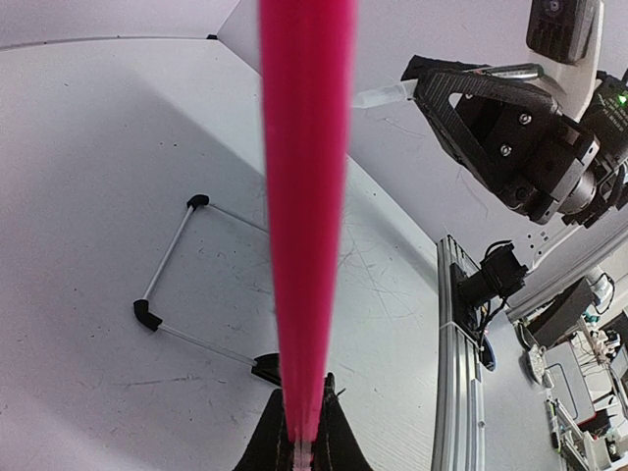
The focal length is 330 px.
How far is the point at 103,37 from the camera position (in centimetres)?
41.2

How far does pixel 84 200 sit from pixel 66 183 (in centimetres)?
2.5

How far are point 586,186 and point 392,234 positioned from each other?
0.414m

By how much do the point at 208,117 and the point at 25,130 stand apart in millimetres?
265

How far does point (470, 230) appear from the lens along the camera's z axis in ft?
2.391

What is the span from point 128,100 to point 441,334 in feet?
1.867

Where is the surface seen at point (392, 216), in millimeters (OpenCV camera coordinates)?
(177, -26, 661)

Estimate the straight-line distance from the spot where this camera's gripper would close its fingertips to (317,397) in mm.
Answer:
44

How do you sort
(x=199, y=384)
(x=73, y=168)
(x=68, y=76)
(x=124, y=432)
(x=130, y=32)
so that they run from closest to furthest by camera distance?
(x=124, y=432)
(x=199, y=384)
(x=73, y=168)
(x=68, y=76)
(x=130, y=32)

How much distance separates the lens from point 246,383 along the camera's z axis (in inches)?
9.61

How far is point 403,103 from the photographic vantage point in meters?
0.660

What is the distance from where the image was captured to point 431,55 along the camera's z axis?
0.601 m

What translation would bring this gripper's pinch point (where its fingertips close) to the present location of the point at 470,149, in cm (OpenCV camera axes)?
(8.5, -9.3, 6.2)

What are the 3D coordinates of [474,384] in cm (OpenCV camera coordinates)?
(25.9, 23.8, 43.1)

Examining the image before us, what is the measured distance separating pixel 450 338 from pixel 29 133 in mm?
618

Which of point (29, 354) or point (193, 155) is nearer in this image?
point (29, 354)

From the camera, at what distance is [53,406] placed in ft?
0.466

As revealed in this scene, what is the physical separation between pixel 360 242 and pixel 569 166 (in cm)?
37.2

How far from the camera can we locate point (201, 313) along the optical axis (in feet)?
0.853

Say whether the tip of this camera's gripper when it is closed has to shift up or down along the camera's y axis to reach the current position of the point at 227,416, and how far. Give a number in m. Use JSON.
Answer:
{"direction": "down", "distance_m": 0.086}

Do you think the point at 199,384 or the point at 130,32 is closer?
the point at 199,384

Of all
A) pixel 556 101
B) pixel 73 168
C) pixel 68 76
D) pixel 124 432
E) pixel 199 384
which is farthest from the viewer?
pixel 68 76

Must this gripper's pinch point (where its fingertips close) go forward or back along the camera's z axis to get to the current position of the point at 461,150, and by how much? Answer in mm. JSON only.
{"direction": "forward", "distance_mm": 63}

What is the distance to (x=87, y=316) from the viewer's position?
194 millimetres

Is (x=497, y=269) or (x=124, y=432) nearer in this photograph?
(x=124, y=432)

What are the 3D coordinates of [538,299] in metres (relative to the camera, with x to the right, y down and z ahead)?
(0.617, 0.187, 0.726)

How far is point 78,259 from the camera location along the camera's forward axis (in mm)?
213
